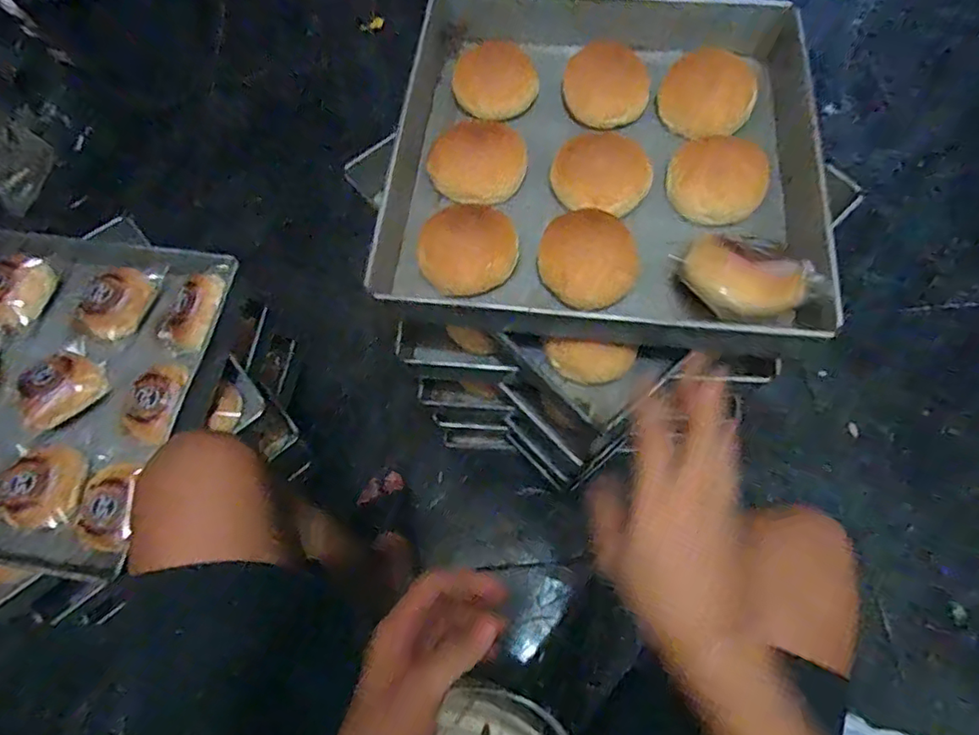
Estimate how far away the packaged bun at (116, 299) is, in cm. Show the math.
Edges: (135, 268), (97, 339)
True span ≈ 10.6 cm
Span in the image = √((135 - 97)² + (339 - 268)²) = 81 px
Focal length ≈ 550 px
Distance = focal length × true span / span in the image = 550 × 10.6 / 81 = 72.0 cm
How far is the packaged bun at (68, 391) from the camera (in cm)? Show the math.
Edges: (21, 414), (105, 368)
True span ≈ 11.8 cm
Span in the image = √((105 - 21)² + (414 - 368)²) = 96 px
Distance = focal length × true span / span in the image = 550 × 11.8 / 96 = 67.6 cm
